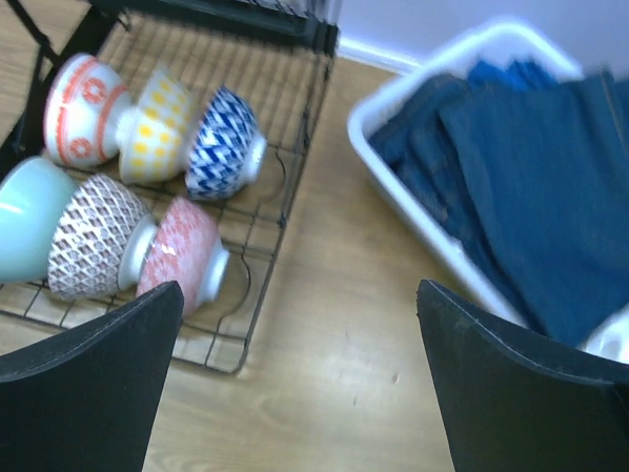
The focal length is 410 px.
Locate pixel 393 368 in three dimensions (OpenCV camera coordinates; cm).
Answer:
(8.1, 13.5, 42.1)

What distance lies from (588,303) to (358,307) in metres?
0.208

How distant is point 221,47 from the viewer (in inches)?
21.34

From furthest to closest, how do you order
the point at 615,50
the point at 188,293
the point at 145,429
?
the point at 615,50, the point at 188,293, the point at 145,429

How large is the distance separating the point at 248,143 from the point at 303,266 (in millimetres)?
144

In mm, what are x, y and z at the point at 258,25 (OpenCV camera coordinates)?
(-34, -128, 250)

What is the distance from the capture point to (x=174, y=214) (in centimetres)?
33.6

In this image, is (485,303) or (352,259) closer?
(485,303)

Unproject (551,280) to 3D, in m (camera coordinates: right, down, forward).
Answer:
(0.195, 0.036, 0.337)

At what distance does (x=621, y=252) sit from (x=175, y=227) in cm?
38.1

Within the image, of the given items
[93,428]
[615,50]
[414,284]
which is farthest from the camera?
[615,50]

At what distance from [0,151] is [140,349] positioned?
38.8 cm

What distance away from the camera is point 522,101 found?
0.408 m

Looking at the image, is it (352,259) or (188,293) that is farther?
(352,259)

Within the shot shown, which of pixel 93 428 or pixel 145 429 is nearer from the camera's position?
pixel 93 428

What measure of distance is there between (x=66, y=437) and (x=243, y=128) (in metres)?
0.329

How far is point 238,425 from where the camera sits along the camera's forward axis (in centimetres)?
39.1

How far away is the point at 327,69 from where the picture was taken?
54.1cm

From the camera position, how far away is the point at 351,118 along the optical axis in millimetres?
397

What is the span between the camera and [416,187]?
395mm

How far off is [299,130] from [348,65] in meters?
0.125

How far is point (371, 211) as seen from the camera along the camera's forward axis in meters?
0.480

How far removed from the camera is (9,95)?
49.2 cm
